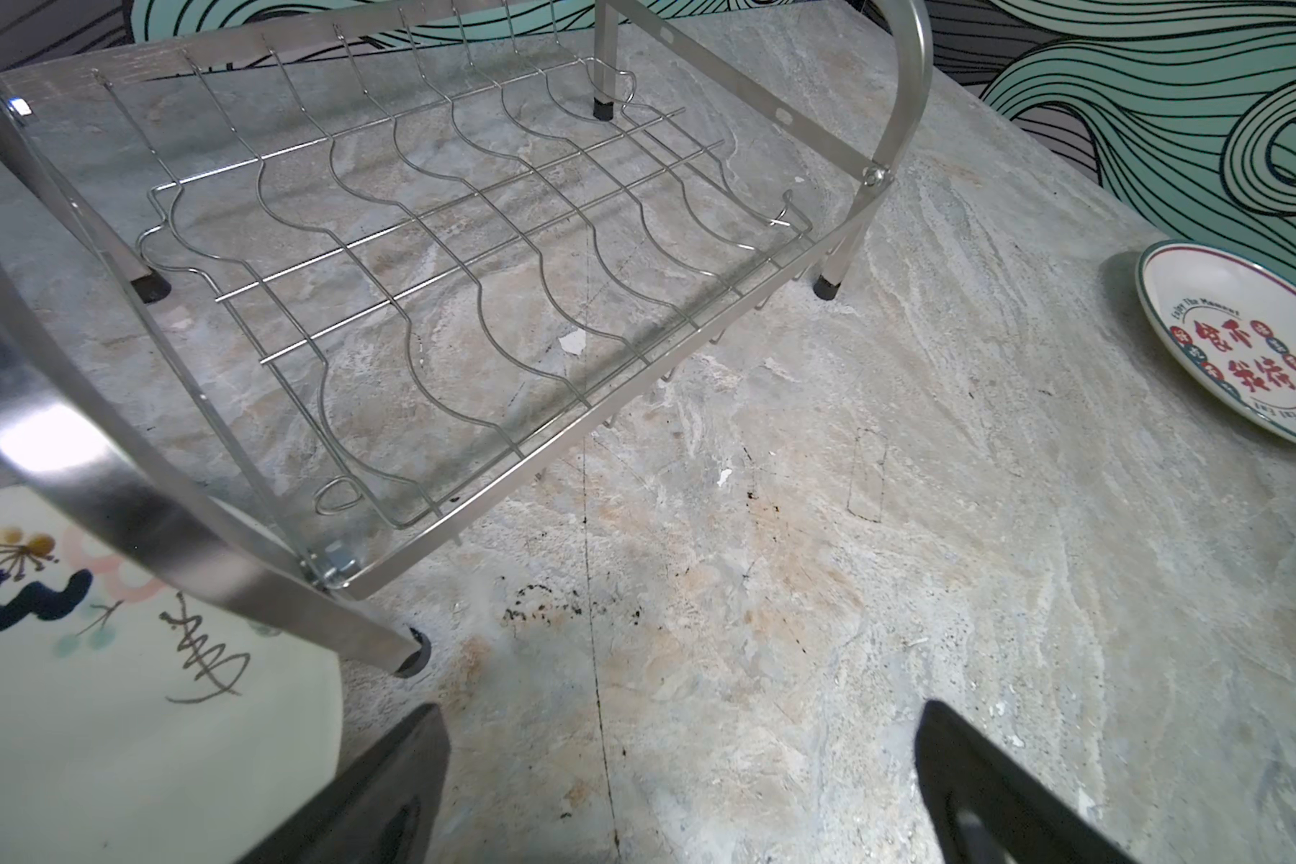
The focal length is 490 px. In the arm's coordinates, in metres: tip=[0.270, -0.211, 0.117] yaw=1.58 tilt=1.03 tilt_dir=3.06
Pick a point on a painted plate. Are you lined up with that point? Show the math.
Painted plate: at (170, 712)
Spot straight below the gripper: (632, 747)
Offset right in the picture ≈ -0.157 m
Offset up in the picture ≈ 0.010 m
Picture right, in the arm's axes = (cos(yaw), sin(yaw)) = (cos(1.58), sin(1.58)) = (-0.009, 1.000)
Picture up, in the arm's axes = (-sin(yaw), cos(yaw)) = (-1.000, -0.009)
Move = offset right × picture right + offset up × picture up = -0.157 × (-0.009, 1.000) + 0.010 × (-1.000, -0.009) = (-0.009, -0.157) m
New position = tip + move = (0.270, -0.211) + (-0.009, -0.157) = (0.261, -0.368) m
Distance to move = √((-0.009)² + (-0.157)²) = 0.157 m
Lined up (within 0.02 m)? 0.157 ≥ 0.02, so no
